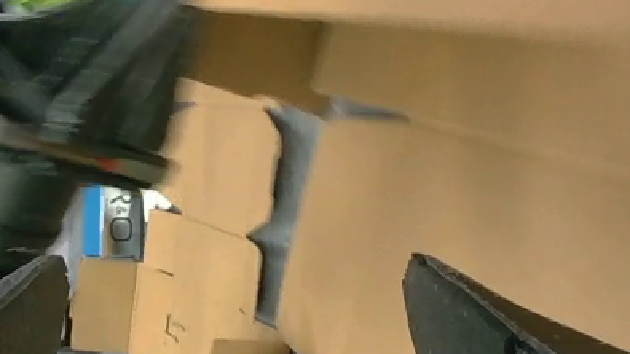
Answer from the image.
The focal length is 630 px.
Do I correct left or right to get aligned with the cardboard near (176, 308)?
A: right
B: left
B
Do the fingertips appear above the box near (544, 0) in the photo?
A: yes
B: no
B
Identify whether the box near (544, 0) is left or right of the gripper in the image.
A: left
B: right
B
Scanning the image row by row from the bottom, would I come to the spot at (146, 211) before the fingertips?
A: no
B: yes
A
